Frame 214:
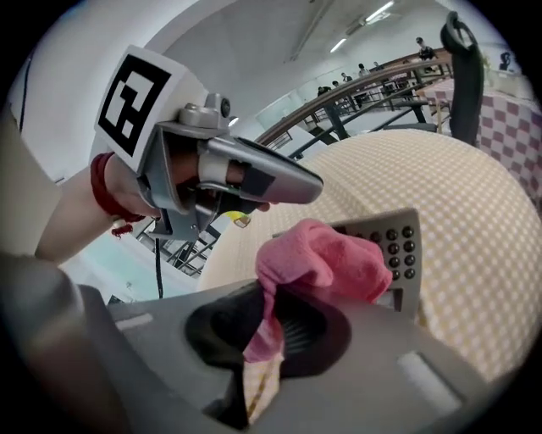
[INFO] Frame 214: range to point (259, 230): 0.482 meters
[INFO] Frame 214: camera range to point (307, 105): 0.707 meters
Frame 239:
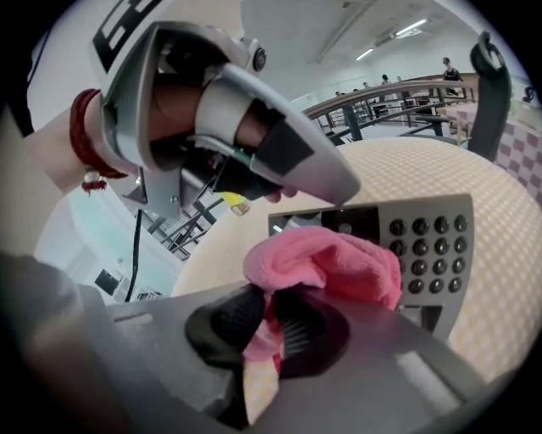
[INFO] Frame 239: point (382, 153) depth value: 0.316 meters
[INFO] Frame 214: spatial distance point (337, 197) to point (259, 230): 0.296 meters
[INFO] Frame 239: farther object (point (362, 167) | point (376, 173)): point (362, 167)
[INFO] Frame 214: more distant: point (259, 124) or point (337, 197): point (259, 124)
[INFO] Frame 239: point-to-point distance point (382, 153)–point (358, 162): 0.094 meters
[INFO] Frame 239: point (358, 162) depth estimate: 0.351 meters
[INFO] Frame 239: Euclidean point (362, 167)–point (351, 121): 0.720 meters
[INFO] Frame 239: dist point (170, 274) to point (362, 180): 2.033 meters
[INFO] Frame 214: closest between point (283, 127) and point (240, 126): point (283, 127)
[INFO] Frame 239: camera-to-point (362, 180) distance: 0.270 meters
